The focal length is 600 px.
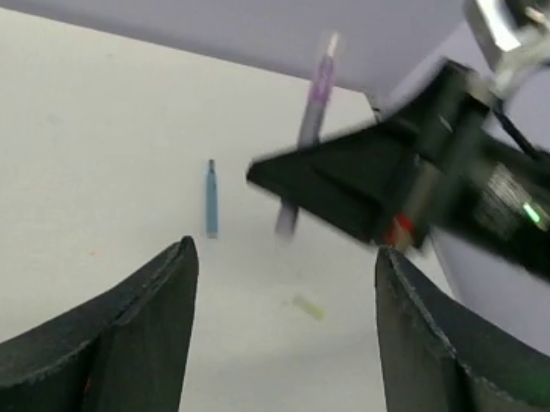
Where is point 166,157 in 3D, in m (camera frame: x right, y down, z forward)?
(-0.121, -0.055, 0.677)

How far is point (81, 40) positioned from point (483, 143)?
0.546 metres

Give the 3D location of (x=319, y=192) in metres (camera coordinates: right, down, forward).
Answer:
(0.024, -0.007, 0.313)

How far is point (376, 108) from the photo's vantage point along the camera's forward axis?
100.9cm

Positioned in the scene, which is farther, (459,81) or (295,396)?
(295,396)

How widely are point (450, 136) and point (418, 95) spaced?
0.027m

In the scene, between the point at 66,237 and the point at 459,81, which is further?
the point at 66,237

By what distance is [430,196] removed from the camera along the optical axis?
0.935ft

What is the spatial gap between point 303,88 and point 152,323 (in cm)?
81.7

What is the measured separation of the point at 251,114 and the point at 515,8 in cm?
52.7

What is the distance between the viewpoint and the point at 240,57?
841 millimetres

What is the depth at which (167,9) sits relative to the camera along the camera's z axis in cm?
73.1

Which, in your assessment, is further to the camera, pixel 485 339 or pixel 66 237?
pixel 66 237

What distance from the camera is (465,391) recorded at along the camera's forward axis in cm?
7.0

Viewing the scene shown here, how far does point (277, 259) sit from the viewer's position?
688mm

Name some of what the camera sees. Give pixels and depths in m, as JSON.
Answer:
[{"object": "small yellowish stub", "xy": [307, 309], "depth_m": 0.675}, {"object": "blue pen", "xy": [211, 199], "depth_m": 0.677}]

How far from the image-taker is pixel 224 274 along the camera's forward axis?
25.04 inches

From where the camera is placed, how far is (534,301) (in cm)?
79.3
